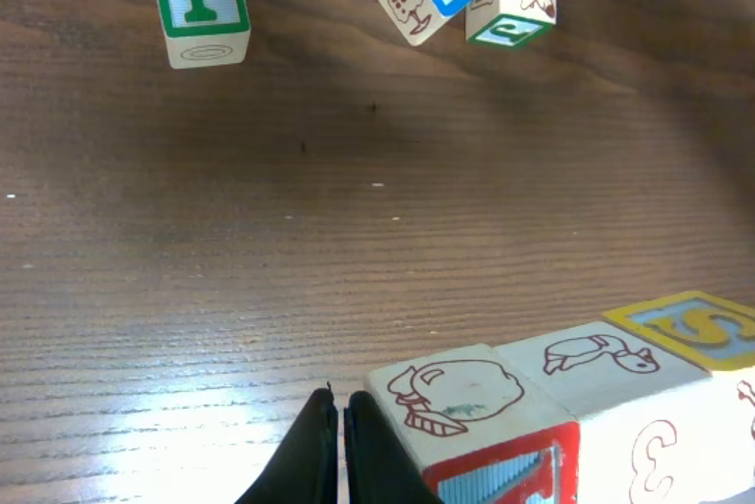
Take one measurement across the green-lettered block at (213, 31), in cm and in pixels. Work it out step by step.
Real span ≈ 2.9 cm
Edge pixels: (166, 35), (251, 29)
Apparent span = √((251 - 166)² + (35 - 29)²) = 85 px
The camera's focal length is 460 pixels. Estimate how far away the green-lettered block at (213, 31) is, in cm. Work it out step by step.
Depth = focal length · real span / apparent span = 460 · 2.9 / 85 = 15.7 cm
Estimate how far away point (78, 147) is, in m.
0.173
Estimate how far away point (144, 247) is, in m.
0.181
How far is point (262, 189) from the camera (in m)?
0.194
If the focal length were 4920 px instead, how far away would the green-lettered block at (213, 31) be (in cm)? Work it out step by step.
Depth = focal length · real span / apparent span = 4920 · 2.9 / 85 = 167.9 cm
